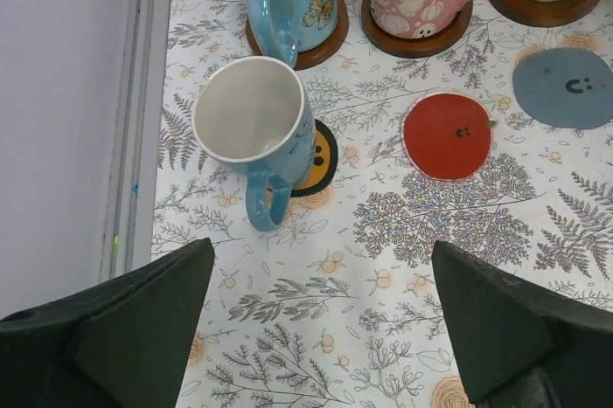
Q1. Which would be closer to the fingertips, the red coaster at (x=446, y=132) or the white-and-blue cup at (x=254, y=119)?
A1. The white-and-blue cup

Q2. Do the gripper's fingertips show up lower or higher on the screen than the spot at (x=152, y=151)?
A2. Lower

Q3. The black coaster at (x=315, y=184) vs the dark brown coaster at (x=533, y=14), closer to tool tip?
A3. The black coaster

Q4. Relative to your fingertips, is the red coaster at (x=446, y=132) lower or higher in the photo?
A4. Higher

